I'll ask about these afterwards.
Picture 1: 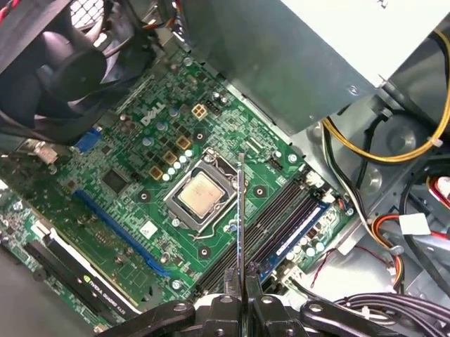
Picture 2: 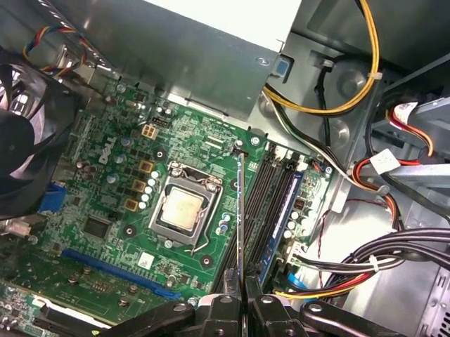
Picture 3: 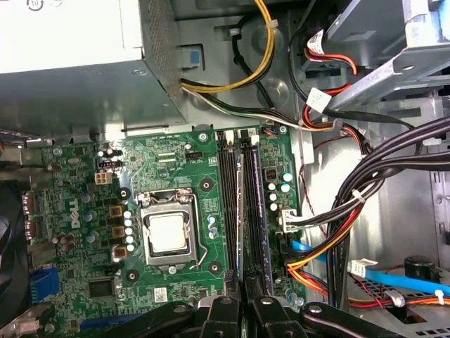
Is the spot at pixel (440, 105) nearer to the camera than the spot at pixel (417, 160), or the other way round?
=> Of the spot at pixel (417, 160) and the spot at pixel (440, 105), nearest the camera position is the spot at pixel (417, 160).
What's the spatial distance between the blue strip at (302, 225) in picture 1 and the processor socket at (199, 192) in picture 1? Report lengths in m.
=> The distance of the blue strip at (302, 225) in picture 1 from the processor socket at (199, 192) in picture 1 is about 0.094 m.
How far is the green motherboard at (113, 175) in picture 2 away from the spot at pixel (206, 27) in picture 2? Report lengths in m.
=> The real-world distance between the green motherboard at (113, 175) in picture 2 and the spot at pixel (206, 27) in picture 2 is approximately 0.172 m.
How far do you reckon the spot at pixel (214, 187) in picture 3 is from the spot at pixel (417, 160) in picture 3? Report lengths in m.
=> The Euclidean distance from the spot at pixel (214, 187) in picture 3 to the spot at pixel (417, 160) in picture 3 measures 0.155 m.
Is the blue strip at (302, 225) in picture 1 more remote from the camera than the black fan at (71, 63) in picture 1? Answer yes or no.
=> yes
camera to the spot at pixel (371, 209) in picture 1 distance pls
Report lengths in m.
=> From where the picture was taken, the spot at pixel (371, 209) in picture 1 is about 0.265 m away.
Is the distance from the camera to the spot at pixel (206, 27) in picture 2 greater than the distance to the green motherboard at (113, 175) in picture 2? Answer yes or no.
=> no
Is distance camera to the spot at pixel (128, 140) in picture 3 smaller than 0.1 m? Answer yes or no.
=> no
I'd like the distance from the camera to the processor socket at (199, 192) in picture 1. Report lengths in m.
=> The camera depth at the processor socket at (199, 192) in picture 1 is 0.250 m.
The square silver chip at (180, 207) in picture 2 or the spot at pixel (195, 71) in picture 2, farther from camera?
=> Of the square silver chip at (180, 207) in picture 2 and the spot at pixel (195, 71) in picture 2, the one with the larger depth is the square silver chip at (180, 207) in picture 2.
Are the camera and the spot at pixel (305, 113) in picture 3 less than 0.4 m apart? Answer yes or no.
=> yes
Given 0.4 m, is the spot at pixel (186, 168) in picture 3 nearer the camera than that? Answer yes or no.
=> yes
